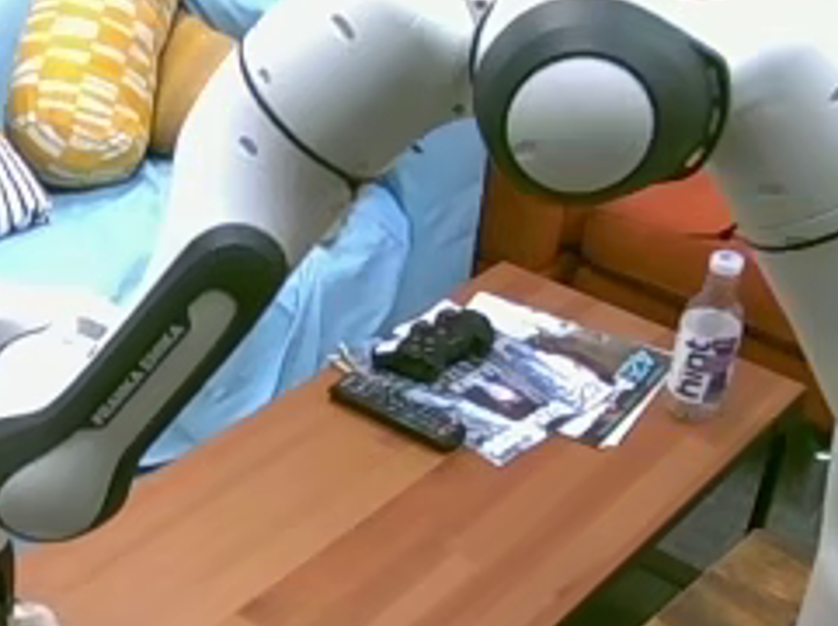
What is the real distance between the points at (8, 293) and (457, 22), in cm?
33.3
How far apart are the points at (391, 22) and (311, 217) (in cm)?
11.7
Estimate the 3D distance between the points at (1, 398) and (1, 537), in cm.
20.8
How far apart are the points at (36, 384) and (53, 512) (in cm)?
8.0
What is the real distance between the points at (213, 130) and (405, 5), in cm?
12.7
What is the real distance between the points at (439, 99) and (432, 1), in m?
0.06
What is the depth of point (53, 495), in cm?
82.7
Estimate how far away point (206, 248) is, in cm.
76.3
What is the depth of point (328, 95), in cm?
74.6
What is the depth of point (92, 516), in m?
0.85
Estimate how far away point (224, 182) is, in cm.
76.6
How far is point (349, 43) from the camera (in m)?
0.73
